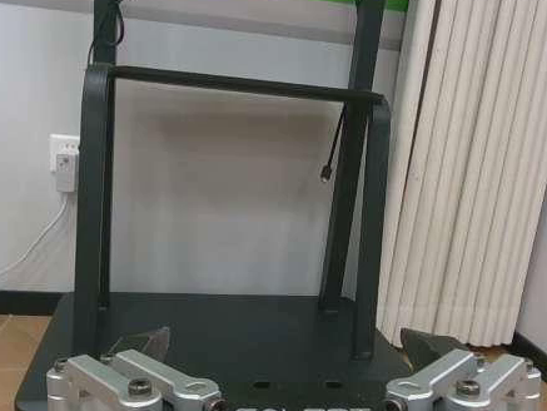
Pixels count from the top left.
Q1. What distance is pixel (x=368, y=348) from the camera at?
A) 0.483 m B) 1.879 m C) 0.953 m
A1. C

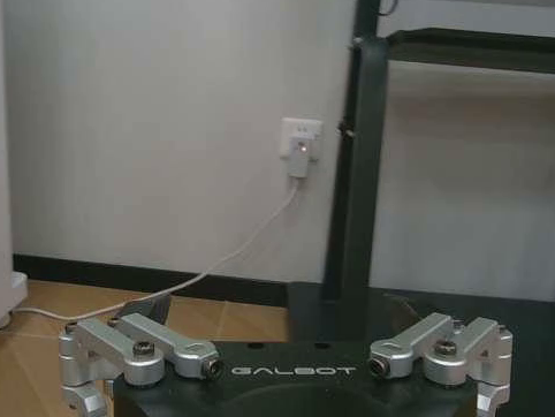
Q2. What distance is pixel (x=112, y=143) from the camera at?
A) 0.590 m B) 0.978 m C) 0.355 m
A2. B

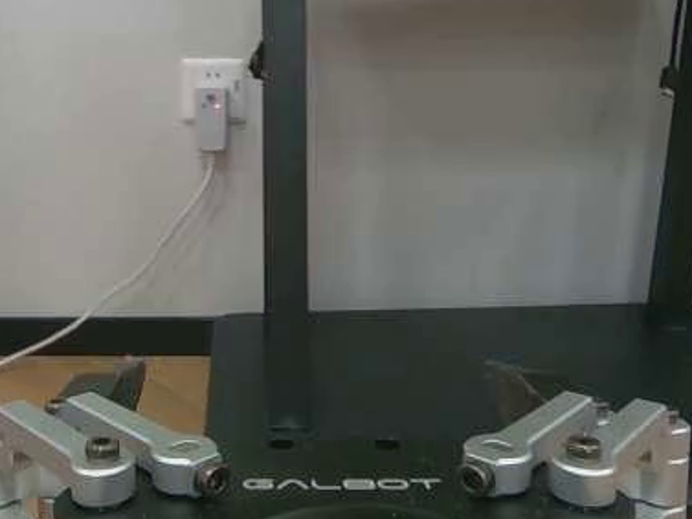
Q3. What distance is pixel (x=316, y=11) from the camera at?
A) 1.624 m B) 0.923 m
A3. B

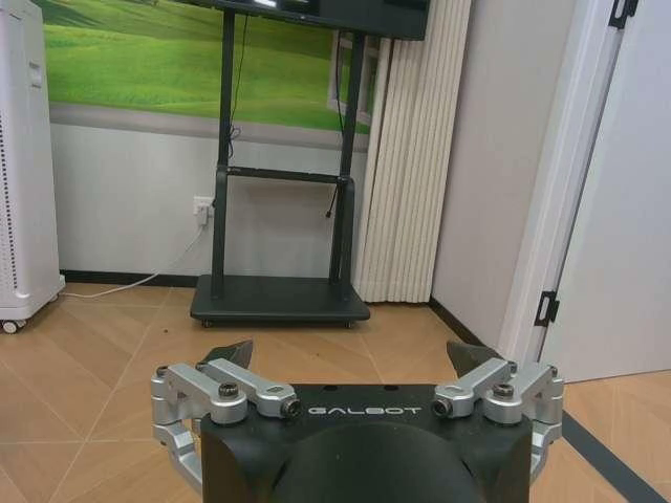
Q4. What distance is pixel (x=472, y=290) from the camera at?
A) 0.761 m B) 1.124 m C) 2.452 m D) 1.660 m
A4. D

